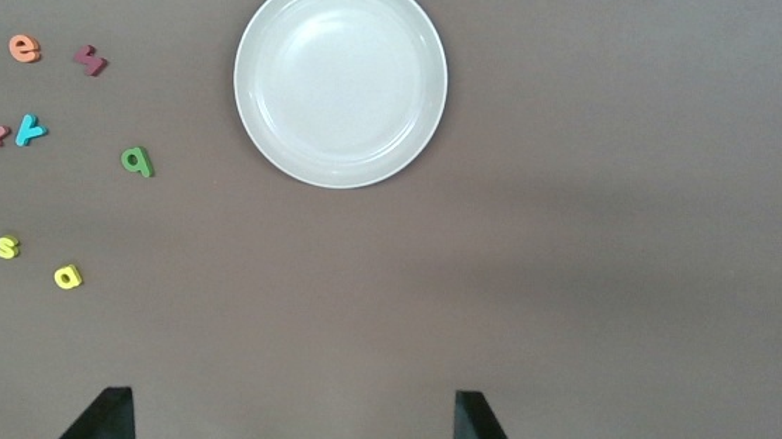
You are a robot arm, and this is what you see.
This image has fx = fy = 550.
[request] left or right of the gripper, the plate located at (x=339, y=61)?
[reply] The answer is right.
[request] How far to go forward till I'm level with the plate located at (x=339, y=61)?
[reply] 37.7 cm ahead.
